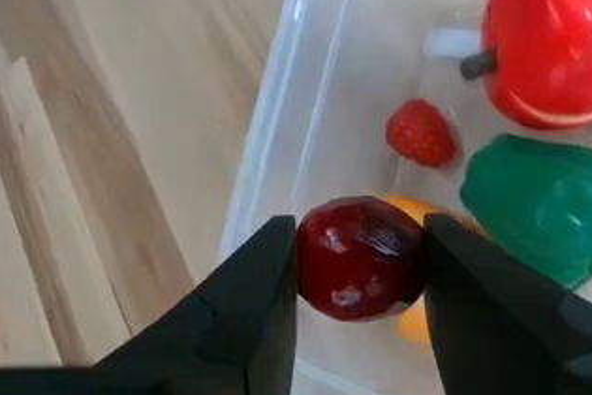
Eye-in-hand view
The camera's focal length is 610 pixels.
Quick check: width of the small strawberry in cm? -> around 3.0 cm
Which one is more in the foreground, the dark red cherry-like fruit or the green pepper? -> the dark red cherry-like fruit
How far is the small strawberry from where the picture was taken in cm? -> around 23.3 cm
